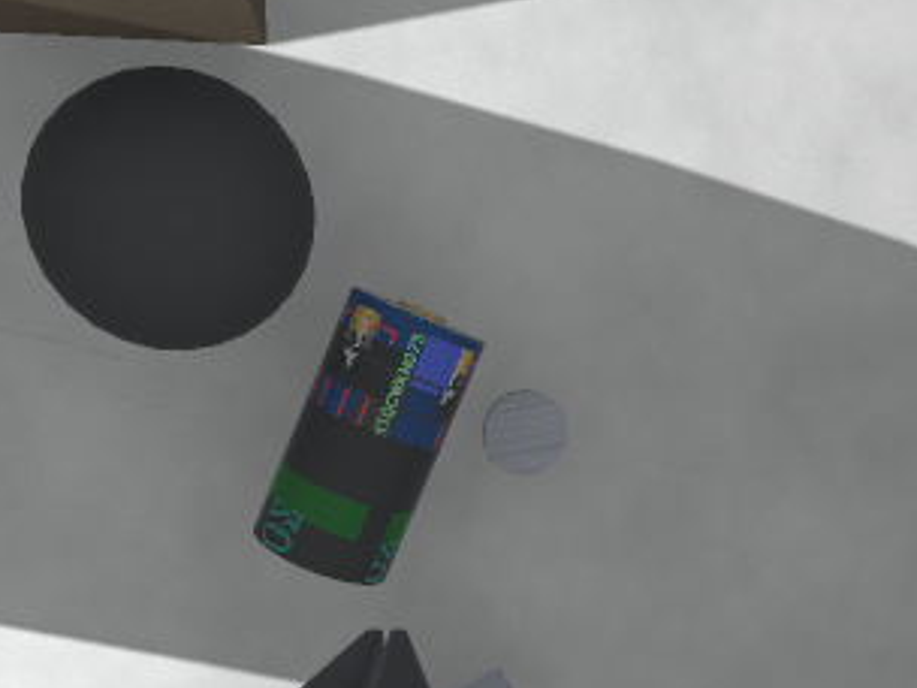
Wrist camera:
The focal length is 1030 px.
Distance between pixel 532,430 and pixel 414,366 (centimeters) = 4.8
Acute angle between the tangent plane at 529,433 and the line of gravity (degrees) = 90
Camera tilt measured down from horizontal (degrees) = 82
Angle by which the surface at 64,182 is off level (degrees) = 35
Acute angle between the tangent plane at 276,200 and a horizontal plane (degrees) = 52
